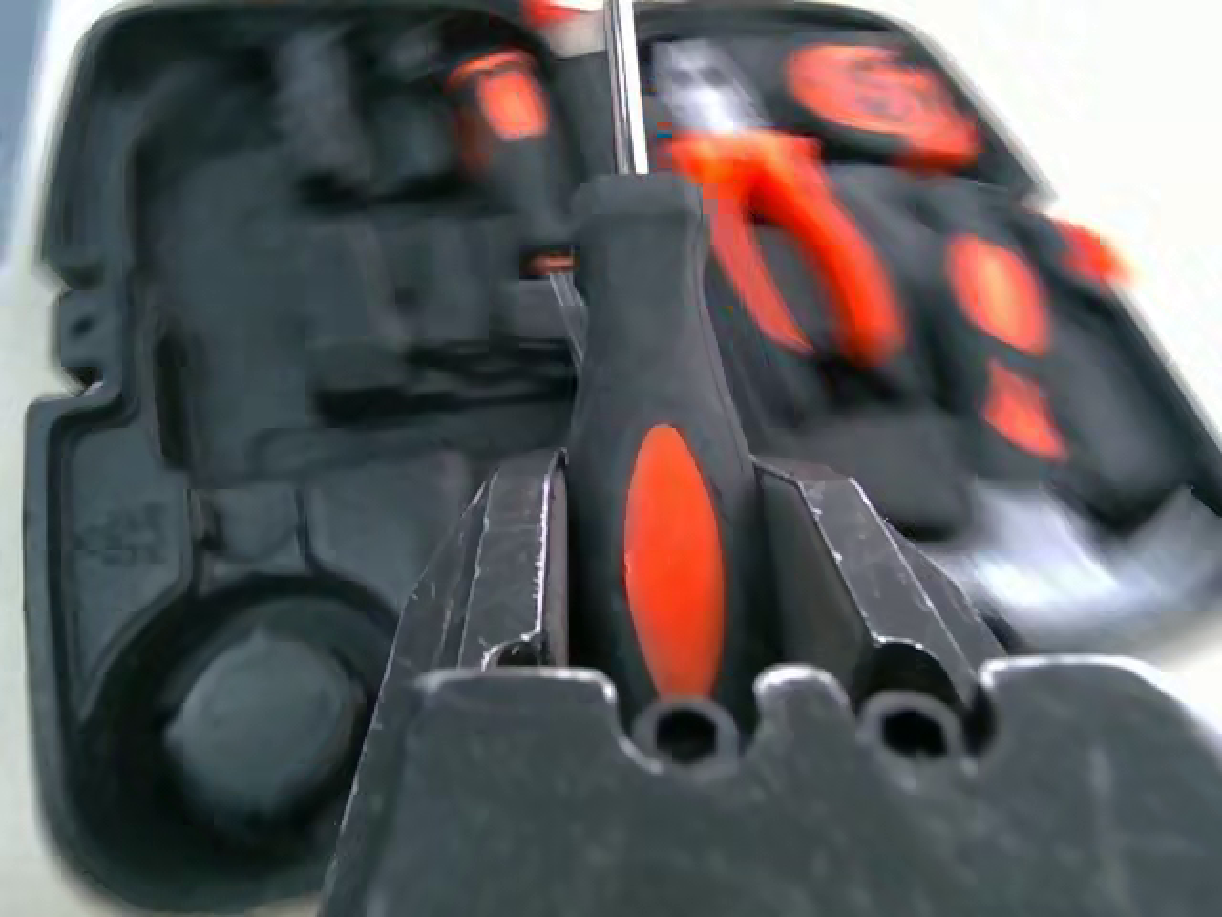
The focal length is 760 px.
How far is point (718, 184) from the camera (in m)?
0.228
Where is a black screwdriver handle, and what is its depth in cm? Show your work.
Location: (659, 459)
Opposite edges: (570, 447), (744, 441)
Size in the image = √((744 − 570)² + (447 − 441)²) = 174 px
True size ≈ 2.0 cm
Depth = focal length × true size / size in the image = 760 × 2.0 / 174 = 8.7 cm
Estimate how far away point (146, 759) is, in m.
0.134
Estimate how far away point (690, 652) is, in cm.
7.4
